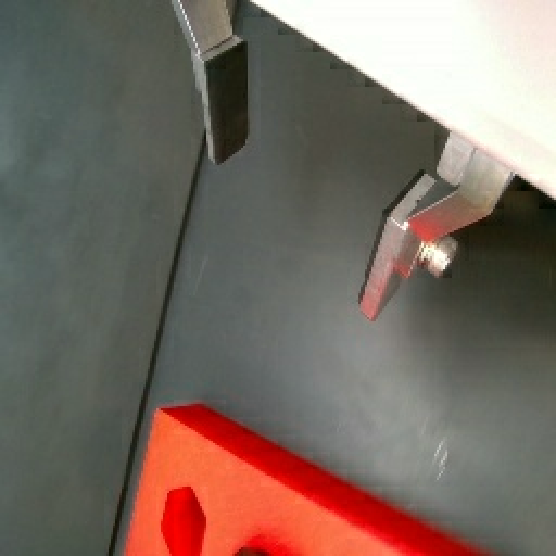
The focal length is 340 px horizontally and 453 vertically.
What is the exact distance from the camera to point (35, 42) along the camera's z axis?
0.838ft

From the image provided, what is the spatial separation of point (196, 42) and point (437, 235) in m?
0.094

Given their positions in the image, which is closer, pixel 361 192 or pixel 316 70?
pixel 361 192

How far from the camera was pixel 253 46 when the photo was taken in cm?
30.9

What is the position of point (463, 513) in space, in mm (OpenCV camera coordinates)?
(112, 102, 196)

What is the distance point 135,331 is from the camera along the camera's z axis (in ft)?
0.960

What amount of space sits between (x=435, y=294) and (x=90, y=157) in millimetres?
271

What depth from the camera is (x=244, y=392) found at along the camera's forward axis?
0.265 m

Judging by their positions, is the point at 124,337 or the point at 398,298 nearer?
the point at 398,298

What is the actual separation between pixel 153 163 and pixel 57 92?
7.9 cm

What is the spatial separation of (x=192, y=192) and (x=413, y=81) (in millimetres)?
267

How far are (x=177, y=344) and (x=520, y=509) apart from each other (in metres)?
0.252

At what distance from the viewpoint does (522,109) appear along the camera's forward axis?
0.060 metres

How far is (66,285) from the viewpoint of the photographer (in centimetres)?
27.0

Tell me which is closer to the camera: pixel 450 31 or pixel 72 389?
pixel 450 31

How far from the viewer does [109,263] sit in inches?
11.13

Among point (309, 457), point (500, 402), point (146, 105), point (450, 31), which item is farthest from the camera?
point (146, 105)

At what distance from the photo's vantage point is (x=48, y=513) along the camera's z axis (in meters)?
0.272

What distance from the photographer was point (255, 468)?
20.0cm

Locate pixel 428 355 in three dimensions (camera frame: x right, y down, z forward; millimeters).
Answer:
(100, 36, 215)

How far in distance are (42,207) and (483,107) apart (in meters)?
0.295

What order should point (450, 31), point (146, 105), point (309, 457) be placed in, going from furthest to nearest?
point (146, 105), point (309, 457), point (450, 31)

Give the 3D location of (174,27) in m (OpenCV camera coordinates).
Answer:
(-0.085, -0.166, 0.295)
